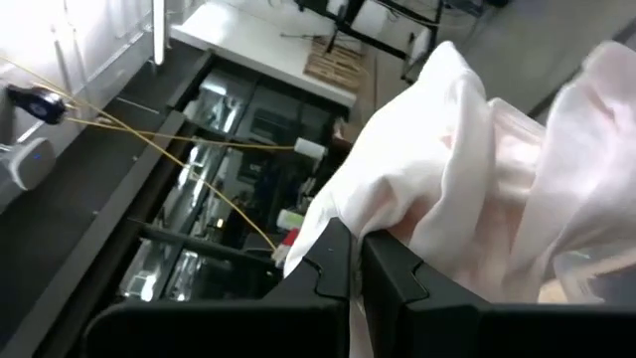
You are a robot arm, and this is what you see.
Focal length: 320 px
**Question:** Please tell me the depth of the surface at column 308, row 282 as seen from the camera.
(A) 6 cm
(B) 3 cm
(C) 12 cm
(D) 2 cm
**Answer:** (A)

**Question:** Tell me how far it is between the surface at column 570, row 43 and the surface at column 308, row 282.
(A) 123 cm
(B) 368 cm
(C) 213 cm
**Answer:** (C)

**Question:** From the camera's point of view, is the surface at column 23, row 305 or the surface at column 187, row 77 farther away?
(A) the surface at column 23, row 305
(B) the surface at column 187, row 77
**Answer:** (B)

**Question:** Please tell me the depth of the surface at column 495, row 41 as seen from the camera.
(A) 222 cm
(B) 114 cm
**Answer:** (A)

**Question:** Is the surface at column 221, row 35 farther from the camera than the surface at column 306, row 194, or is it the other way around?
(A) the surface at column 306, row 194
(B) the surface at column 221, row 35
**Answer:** (B)

